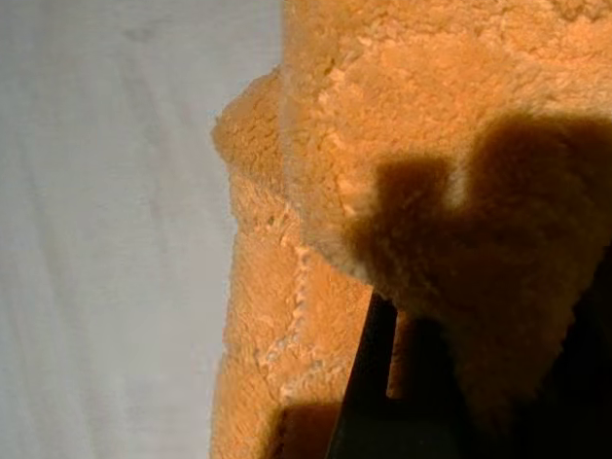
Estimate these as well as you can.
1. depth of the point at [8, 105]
7.9 in
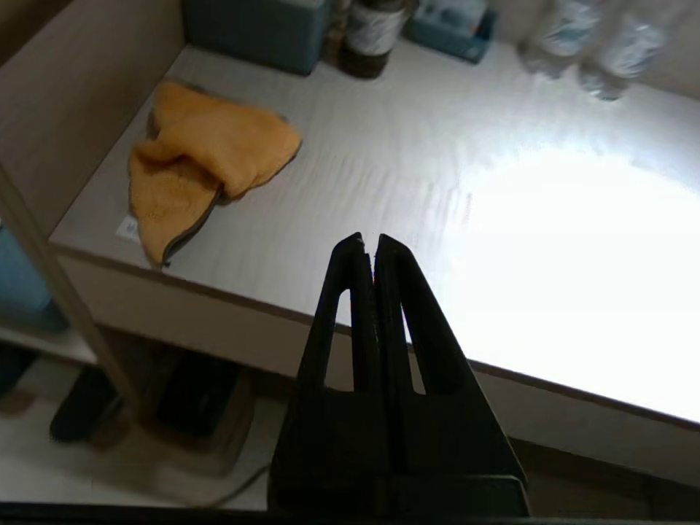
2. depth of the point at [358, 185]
20.3 in
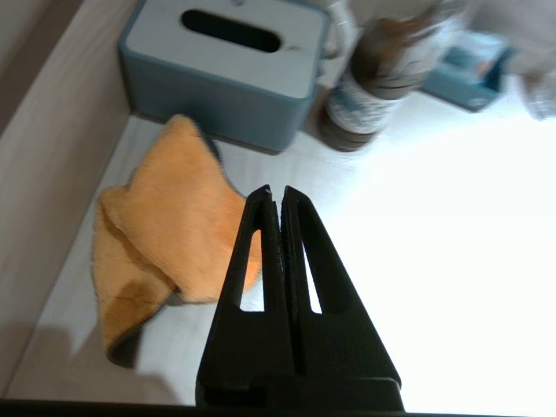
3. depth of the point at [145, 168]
11.4 in
